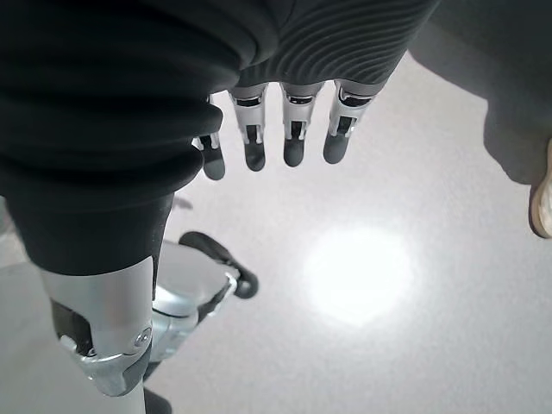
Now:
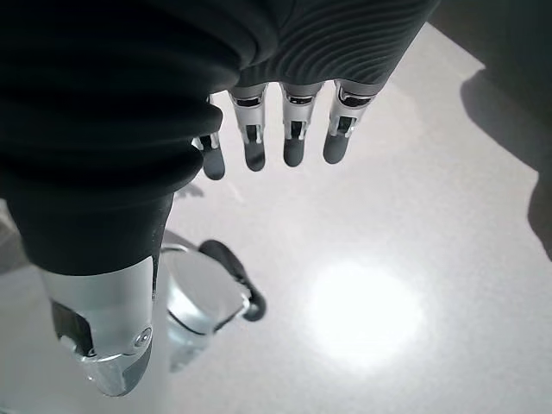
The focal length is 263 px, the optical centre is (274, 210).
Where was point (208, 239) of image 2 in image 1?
[188, 231]
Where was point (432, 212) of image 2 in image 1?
[397, 161]
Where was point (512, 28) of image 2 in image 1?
out of view
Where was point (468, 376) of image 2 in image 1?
[456, 305]
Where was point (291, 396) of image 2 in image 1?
[297, 360]
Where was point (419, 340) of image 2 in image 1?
[405, 282]
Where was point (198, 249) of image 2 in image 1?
[178, 242]
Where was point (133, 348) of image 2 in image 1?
on the gripper
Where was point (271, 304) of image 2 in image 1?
[262, 279]
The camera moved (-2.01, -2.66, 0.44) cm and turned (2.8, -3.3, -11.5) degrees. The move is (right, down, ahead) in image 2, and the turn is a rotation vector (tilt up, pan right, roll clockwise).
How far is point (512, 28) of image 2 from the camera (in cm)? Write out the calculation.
Match in image 1: out of view, so can't triangulate
Depth by eye ≈ 69.6 cm
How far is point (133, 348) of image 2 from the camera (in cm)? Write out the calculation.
Match in image 1: it moves with the camera, so can't triangulate
Depth by eye ≈ 6.8 cm
